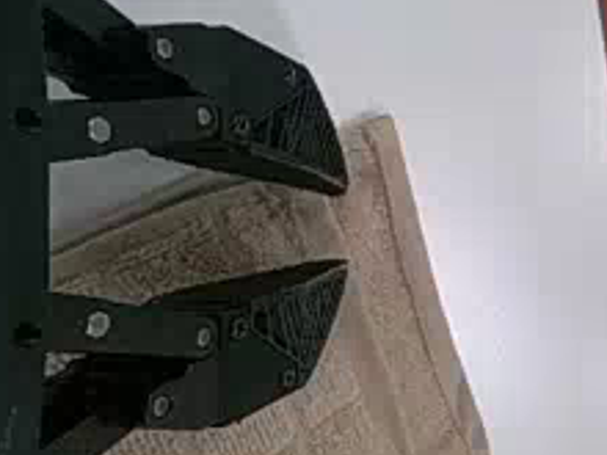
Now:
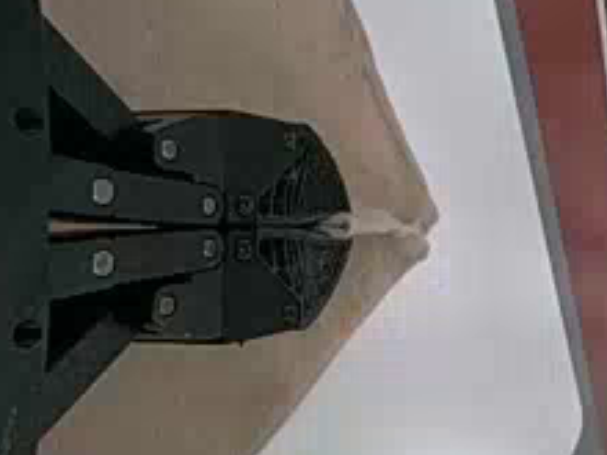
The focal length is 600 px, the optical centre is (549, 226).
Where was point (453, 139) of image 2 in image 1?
out of view
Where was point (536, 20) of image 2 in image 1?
out of view
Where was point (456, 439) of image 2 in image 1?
out of view
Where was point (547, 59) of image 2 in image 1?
out of view
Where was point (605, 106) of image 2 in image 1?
out of view
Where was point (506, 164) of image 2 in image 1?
out of view
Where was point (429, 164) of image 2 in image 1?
out of view
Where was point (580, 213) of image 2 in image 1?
out of view
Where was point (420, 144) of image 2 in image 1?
out of view
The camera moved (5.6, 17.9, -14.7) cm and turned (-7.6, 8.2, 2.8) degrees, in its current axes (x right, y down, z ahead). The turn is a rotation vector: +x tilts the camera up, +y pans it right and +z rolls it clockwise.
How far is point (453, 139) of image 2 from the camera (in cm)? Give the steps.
Match in image 1: out of view, so can't triangulate
Depth: about 55.2 cm
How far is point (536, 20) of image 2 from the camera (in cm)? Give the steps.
Match in image 1: out of view, so can't triangulate
Depth: about 261.4 cm
